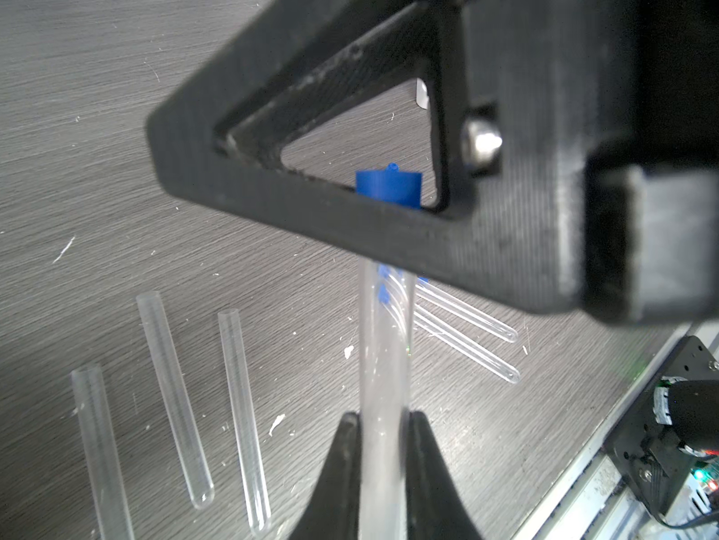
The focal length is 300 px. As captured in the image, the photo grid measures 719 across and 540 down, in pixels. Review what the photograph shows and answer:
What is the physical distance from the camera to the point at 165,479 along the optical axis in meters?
0.221

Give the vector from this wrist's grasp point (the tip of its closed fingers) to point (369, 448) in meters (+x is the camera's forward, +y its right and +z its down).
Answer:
(-0.011, -0.002, -0.001)

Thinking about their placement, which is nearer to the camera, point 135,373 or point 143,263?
point 135,373

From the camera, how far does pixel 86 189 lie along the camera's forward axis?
27.5 centimetres

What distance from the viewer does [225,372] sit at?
0.249 meters

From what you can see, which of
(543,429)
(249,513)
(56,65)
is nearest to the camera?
(249,513)

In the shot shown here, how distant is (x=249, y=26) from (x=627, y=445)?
41.8 centimetres

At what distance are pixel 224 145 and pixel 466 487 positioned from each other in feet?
0.985

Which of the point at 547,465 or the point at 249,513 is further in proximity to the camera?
the point at 547,465

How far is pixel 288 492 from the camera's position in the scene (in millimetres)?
231

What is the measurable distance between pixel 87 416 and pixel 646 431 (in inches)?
19.23

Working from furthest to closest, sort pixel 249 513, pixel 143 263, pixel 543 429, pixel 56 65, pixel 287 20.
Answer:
pixel 56 65
pixel 543 429
pixel 143 263
pixel 249 513
pixel 287 20

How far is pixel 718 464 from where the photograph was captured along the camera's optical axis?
1.004 ft

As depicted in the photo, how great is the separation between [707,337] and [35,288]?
0.715 meters

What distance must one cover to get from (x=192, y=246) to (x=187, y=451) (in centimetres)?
15.2

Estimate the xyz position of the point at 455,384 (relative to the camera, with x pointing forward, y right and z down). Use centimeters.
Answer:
(28.2, 9.1, 10.0)

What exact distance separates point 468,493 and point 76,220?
1.289ft

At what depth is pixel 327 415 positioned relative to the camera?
0.253 m

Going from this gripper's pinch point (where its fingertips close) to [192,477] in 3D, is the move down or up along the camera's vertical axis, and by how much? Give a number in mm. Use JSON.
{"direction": "down", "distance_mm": 89}

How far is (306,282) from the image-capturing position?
0.937ft

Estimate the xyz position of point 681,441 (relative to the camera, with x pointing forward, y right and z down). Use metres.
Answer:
(0.291, 0.326, 0.162)

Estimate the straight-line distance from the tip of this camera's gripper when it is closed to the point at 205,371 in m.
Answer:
0.198

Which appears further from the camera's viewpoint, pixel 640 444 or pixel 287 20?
pixel 640 444

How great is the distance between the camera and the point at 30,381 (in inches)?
8.82

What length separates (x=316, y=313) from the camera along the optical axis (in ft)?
0.913

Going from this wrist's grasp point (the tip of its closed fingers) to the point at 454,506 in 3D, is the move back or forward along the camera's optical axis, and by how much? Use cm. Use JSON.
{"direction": "back", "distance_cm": 3.5}

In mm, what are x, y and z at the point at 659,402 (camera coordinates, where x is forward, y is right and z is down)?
(302, 315, 130)
